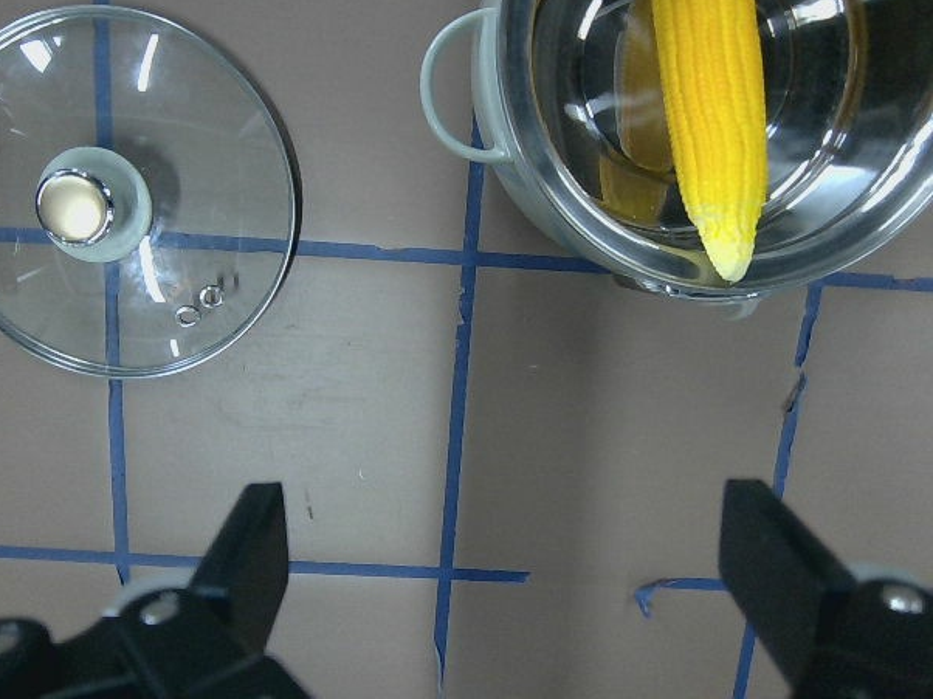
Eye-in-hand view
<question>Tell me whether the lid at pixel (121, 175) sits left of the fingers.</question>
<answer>Yes</answer>
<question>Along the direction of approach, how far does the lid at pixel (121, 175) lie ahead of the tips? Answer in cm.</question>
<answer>28.6 centimetres</answer>
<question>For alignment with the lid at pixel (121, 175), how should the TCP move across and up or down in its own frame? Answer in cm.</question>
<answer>Left by 21.3 centimetres; up by 6.9 centimetres</answer>
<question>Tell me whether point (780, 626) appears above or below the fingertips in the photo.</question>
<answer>Below</answer>
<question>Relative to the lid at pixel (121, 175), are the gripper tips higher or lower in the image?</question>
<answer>Lower</answer>
